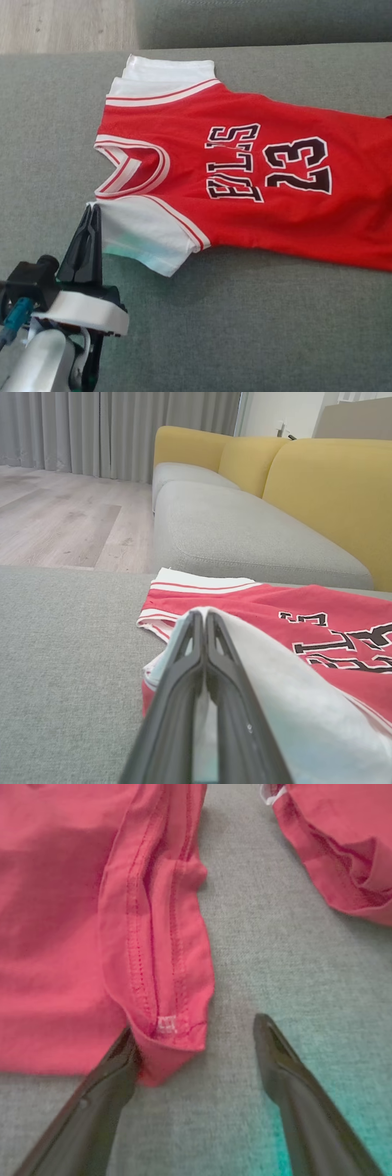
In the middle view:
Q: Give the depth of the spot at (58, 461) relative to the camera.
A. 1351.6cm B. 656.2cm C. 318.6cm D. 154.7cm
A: C
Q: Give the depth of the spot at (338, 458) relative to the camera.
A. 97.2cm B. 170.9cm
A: A
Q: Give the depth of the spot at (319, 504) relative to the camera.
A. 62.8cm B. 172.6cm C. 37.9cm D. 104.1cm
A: D
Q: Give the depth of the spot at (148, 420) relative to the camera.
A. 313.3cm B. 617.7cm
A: A
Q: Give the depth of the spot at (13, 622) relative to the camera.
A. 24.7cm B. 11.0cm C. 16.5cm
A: A
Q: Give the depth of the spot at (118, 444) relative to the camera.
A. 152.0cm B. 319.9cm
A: B
